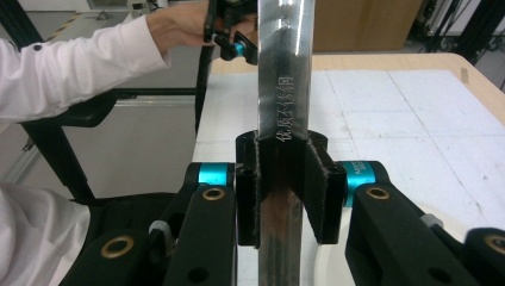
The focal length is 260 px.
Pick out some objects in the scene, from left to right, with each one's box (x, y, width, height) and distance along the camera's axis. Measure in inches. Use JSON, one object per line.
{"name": "black chair", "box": [0, 0, 116, 199], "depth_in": 19.4}
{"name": "brown cardboard box", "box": [313, 0, 109, 52], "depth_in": 73.7}
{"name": "white round plate", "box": [313, 206, 153, 80], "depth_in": 10.5}

